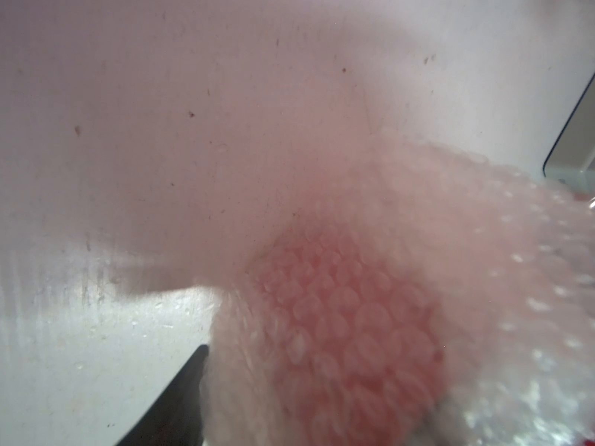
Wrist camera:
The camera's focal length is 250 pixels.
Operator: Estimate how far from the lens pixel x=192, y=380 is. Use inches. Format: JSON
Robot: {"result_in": 2.9}
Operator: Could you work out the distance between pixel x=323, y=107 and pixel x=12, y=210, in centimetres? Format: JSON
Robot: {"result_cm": 11.6}
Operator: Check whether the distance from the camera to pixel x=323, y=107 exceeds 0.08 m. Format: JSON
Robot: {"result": true}
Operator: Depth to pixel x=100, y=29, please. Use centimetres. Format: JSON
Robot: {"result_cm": 6.8}
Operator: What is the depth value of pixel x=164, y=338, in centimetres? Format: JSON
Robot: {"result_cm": 11.2}
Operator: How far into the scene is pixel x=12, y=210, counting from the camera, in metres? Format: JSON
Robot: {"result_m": 0.071}
